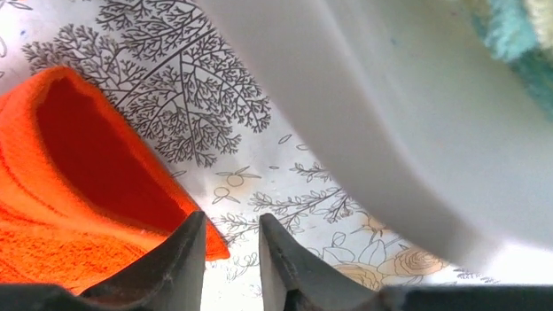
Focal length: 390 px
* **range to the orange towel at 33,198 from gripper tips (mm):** 69
